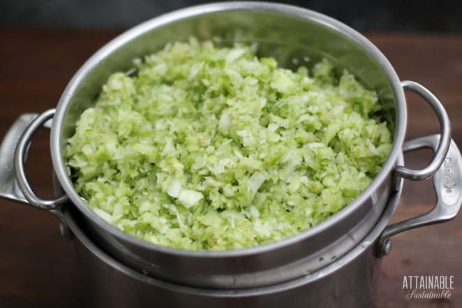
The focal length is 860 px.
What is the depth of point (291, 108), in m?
0.622
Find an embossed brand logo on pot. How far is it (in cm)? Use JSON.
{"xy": [448, 175], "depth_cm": 60.9}
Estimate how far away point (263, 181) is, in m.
0.588
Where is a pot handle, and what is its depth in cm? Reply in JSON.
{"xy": [22, 160], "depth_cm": 59.3}
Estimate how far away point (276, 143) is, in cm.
60.3
